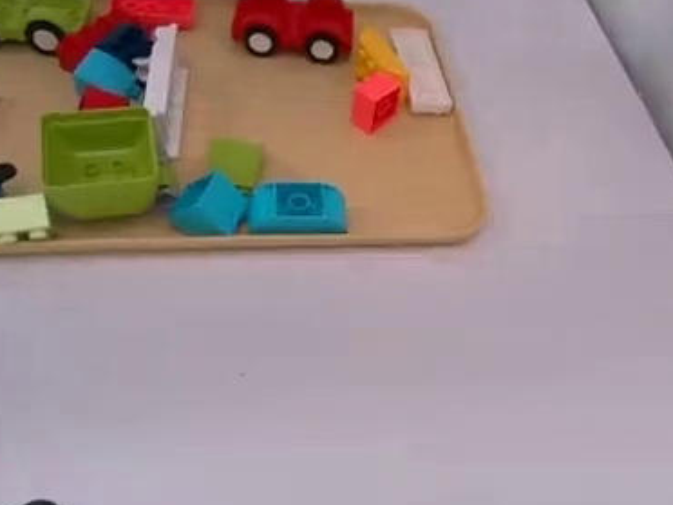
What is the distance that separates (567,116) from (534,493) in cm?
33.3

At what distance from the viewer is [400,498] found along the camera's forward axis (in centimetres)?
36.3

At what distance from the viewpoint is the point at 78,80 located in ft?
1.653

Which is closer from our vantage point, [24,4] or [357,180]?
[357,180]

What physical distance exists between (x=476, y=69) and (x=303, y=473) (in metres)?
0.387

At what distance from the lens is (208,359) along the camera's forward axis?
0.408 meters

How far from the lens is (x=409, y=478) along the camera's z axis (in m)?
0.370

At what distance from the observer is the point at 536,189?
0.520 meters

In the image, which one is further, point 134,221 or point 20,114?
point 20,114

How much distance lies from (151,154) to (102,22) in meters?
0.161

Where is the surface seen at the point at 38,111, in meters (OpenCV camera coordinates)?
(-0.206, -0.098, 0.521)

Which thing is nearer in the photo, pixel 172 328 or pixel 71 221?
pixel 172 328

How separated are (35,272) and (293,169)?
0.177 metres

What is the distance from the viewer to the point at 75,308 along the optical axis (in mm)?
423

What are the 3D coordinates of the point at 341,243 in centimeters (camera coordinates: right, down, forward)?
(0.4, -0.6, 46.0)

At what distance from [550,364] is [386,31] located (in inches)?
13.21

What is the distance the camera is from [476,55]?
62.0 cm

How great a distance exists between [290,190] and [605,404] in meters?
0.237

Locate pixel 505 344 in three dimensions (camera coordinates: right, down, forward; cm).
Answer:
(10.5, 5.7, 42.9)

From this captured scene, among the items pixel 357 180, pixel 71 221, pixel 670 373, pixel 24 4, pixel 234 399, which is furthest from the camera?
pixel 24 4

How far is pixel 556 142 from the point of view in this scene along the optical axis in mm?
556

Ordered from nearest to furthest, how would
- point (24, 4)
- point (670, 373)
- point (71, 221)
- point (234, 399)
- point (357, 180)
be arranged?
point (234, 399)
point (670, 373)
point (71, 221)
point (357, 180)
point (24, 4)

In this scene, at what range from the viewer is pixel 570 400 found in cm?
40.8
